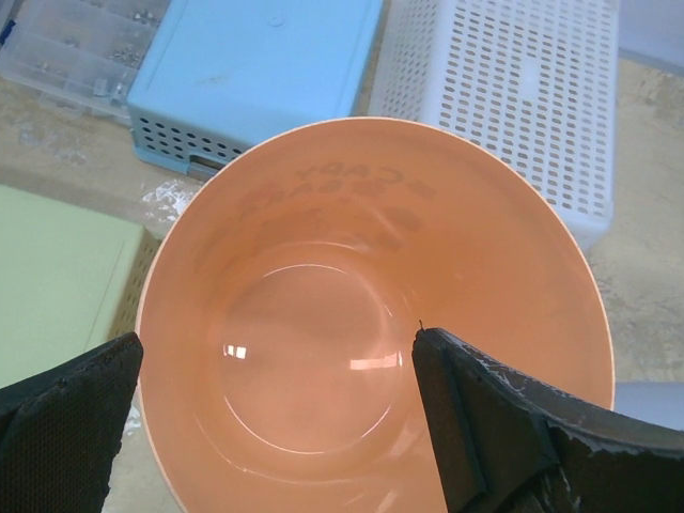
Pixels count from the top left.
Guess how far the point at (136, 146) is from the lens. Round it. Answer in a sentence. Along the camera's viewing axis, the point at (136, 146) is 18 inches out.
Find the distance between the point at (78, 278) and the point at (244, 84). Round it. Answer in a sentence. The point at (244, 84) lies at a distance from the point at (78, 278) of about 9 inches.
What depth does the camera see the point at (600, 426) at? Round it. Answer in a sentence. The point at (600, 426) sits 3 inches from the camera.
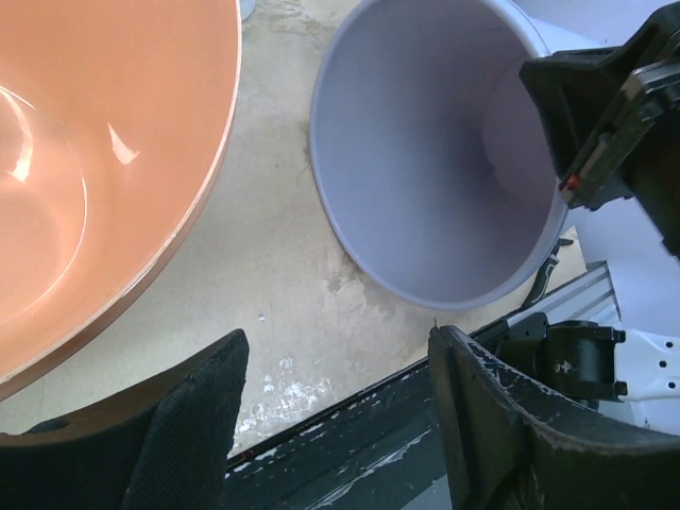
Guess how far the point at (97, 354) is from the lens. Round it. Answer in a sentence. Along the camera's viewing axis, the point at (97, 354) is 13 inches out.
Find the distance between the point at (317, 226) and the point at (251, 483). Round it. Answer in a sentence. The point at (251, 483) lies at a distance from the point at (317, 226) of about 9 inches.
What depth does the camera see the point at (251, 483) at? Round it. Answer in a sentence. The point at (251, 483) sits 14 inches from the camera.
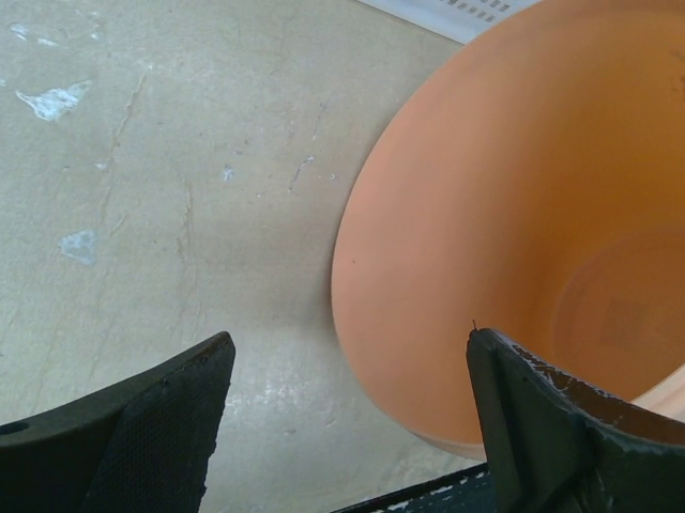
Guess how far the point at (527, 288) is from the lens. Round it. Answer in a sentence. Along the camera's viewing axis, the point at (527, 288) is 12 inches out.
Find the distance between the point at (323, 399) and the point at (172, 198). Round it. Answer in a sentence. The point at (172, 198) lies at a distance from the point at (323, 399) of about 6 inches.
What depth does the camera see the point at (298, 404) at? Round it. Answer in a sentence. The point at (298, 404) sits 12 inches from the camera.
